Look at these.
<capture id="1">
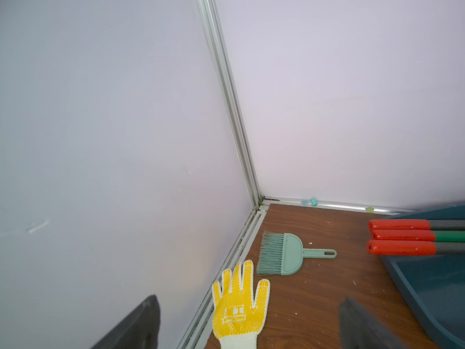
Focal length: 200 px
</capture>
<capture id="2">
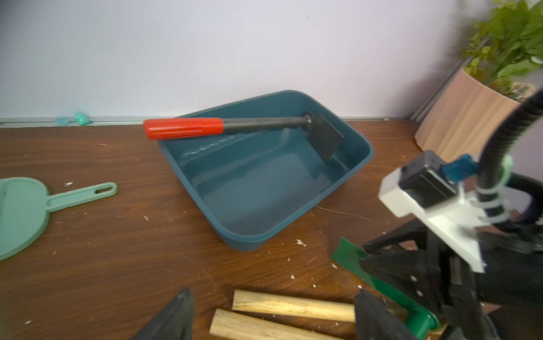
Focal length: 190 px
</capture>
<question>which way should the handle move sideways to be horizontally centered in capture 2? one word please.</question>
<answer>right</answer>
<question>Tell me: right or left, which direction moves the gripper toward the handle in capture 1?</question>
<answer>right</answer>
